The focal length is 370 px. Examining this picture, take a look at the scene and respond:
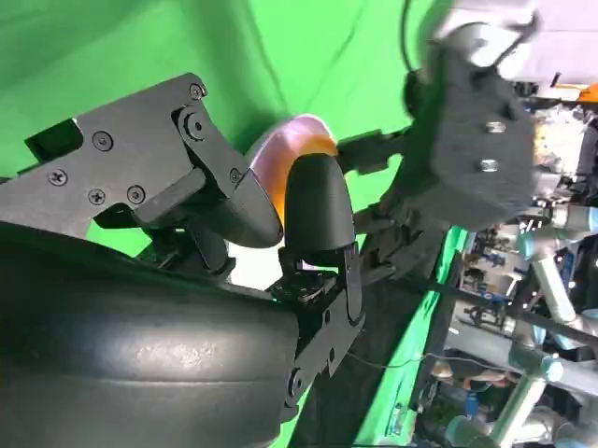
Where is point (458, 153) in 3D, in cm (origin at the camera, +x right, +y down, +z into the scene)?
(7.1, -3.3, 16.4)

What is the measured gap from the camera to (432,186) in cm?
16.5

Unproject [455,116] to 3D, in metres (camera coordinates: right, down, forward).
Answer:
(0.072, -0.052, 0.169)

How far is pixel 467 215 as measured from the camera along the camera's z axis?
176 mm

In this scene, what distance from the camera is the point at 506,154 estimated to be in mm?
169

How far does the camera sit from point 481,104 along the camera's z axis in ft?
0.574

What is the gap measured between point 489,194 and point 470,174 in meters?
0.012

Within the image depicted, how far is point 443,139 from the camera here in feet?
0.537

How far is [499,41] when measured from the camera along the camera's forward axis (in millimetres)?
197

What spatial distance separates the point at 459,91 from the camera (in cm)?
17.4

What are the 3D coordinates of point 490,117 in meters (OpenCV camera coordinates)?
(0.090, -0.053, 0.172)

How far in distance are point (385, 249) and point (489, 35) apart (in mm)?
134

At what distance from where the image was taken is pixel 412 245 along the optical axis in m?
0.242

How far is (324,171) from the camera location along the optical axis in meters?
0.129
